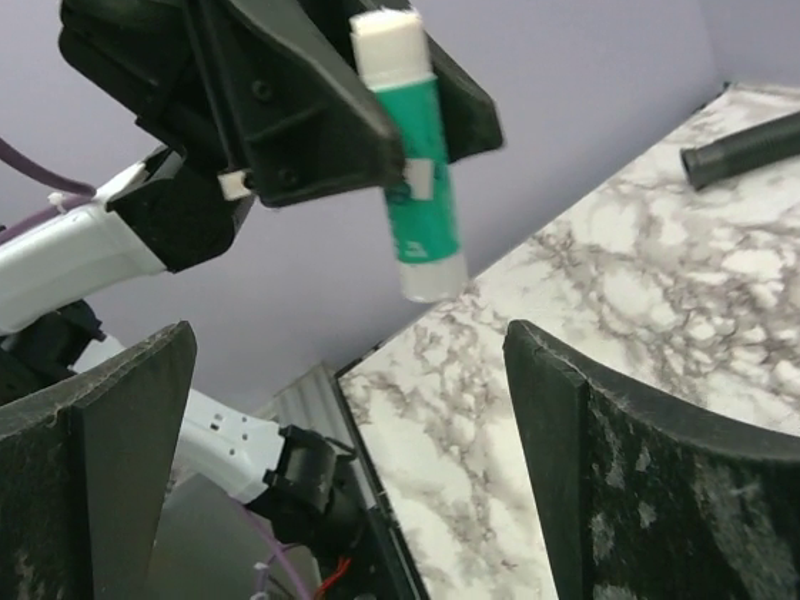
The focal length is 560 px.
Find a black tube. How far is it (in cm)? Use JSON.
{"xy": [757, 144], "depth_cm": 64.4}
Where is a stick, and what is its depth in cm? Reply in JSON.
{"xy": [411, 173], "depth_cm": 14.2}
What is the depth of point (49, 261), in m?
0.357
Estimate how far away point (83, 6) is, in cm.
24.1
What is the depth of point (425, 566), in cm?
52.4
